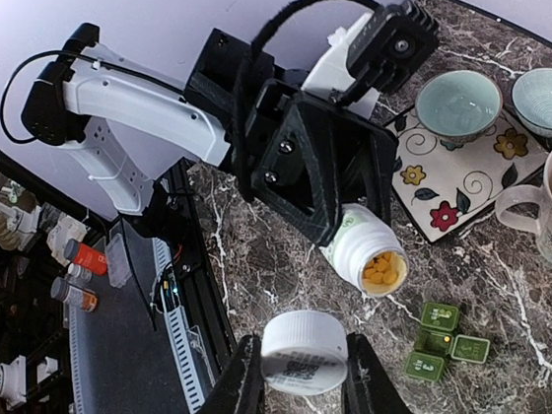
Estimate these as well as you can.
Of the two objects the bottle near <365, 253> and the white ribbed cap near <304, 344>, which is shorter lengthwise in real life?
white ribbed cap

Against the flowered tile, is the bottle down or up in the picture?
down

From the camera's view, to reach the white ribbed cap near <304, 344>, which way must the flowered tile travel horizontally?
left

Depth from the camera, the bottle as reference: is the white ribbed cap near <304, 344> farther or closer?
closer

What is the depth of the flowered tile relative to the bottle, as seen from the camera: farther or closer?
farther

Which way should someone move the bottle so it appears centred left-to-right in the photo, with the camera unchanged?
left

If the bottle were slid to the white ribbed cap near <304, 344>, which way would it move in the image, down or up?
down

